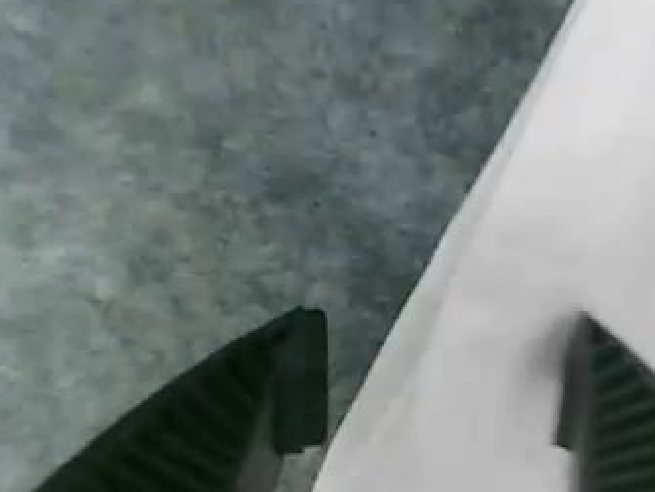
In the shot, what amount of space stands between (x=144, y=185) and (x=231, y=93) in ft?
0.060

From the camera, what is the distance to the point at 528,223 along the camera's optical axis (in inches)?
4.82

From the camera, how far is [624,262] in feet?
0.401

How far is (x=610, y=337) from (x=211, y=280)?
5.7cm

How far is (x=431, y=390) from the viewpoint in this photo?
0.427 ft

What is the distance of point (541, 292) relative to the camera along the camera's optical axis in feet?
0.409

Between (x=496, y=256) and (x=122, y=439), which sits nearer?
(x=122, y=439)

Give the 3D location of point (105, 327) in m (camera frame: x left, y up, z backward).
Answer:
(0.032, -0.012, -0.133)

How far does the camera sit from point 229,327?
5.17 inches

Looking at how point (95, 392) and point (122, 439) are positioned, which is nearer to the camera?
point (122, 439)

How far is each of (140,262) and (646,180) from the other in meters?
0.072

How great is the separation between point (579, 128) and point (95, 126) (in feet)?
0.220

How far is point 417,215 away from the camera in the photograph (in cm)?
12.4

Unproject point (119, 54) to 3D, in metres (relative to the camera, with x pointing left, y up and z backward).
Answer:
(0.029, 0.026, -0.123)

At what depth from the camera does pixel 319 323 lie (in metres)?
0.122

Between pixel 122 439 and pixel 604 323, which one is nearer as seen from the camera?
pixel 122 439

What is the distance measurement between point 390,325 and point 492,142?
0.030 metres

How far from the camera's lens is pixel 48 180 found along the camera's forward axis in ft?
0.422

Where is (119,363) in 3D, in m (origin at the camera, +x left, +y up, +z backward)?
(0.031, -0.017, -0.135)

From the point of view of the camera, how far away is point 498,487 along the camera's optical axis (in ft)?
0.434
